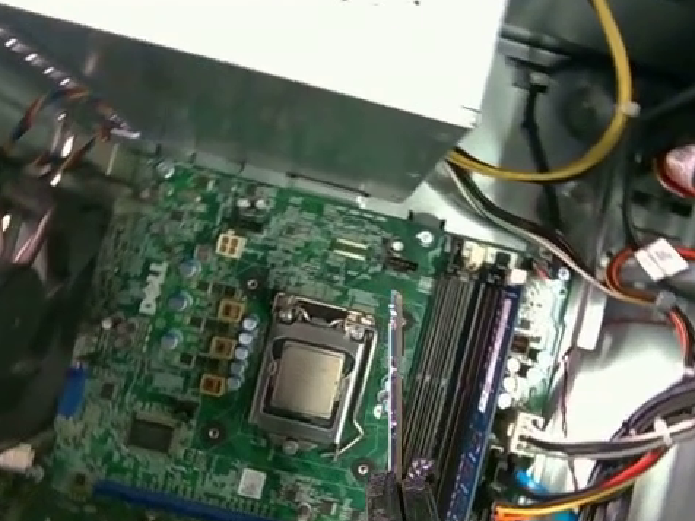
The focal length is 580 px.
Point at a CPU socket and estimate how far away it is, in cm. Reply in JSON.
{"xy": [321, 343], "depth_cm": 28.0}
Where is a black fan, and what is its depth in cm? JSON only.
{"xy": [0, 273], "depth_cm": 17.5}
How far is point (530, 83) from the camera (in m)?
0.303
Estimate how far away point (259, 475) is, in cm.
28.3
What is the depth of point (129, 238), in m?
0.282
